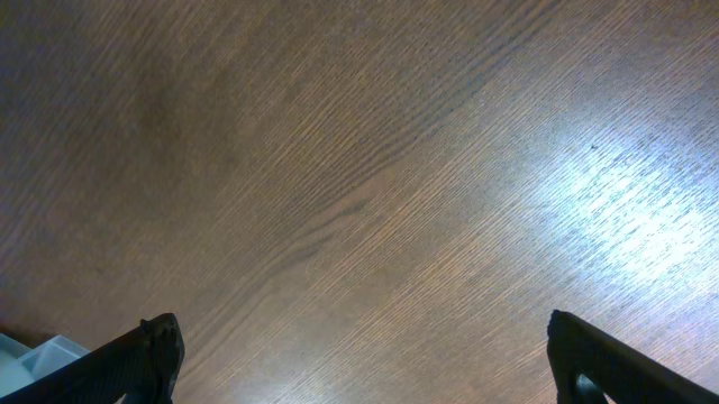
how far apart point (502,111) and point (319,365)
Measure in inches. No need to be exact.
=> 10 in
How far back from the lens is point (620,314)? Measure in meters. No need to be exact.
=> 0.27 m
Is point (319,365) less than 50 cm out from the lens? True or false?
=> true
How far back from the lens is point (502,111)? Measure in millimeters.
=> 239 mm
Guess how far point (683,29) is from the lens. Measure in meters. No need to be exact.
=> 0.22 m
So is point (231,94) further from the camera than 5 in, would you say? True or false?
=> true
